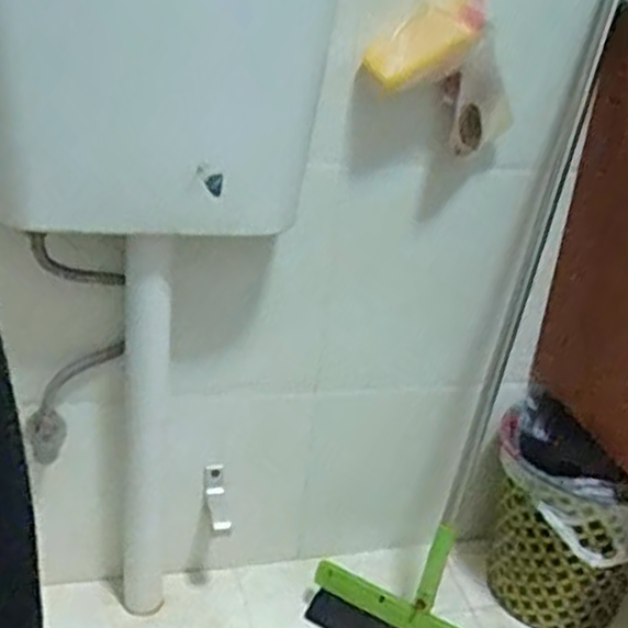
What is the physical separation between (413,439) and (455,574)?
0.197 meters

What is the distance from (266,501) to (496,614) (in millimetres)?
347

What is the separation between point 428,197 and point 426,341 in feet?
0.763

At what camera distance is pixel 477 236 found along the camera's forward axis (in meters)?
1.070

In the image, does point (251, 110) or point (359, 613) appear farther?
point (359, 613)

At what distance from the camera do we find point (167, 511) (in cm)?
110.9

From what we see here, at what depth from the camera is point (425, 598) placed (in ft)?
3.586

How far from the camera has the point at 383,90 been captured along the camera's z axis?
0.901m

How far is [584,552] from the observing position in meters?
1.046

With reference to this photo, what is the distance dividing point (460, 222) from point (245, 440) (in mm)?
393

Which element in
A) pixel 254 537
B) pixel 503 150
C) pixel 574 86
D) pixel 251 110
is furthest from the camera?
pixel 254 537

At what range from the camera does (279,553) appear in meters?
1.198

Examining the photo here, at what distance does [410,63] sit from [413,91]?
0.029 metres

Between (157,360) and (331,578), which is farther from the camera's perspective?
(331,578)

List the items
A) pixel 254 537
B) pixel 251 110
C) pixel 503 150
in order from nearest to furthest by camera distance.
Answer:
1. pixel 251 110
2. pixel 503 150
3. pixel 254 537

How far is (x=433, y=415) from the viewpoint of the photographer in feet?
3.941

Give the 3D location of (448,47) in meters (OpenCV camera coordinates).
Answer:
(0.134, -0.264, 0.878)

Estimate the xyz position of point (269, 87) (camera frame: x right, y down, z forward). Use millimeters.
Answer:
(-43, -219, 858)

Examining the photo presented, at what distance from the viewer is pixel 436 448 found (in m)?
1.211

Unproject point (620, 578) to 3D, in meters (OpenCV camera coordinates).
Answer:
(0.375, 0.323, 1.056)

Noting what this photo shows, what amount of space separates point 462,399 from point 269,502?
29.6cm

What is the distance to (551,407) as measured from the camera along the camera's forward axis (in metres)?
1.157

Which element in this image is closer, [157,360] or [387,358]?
[157,360]
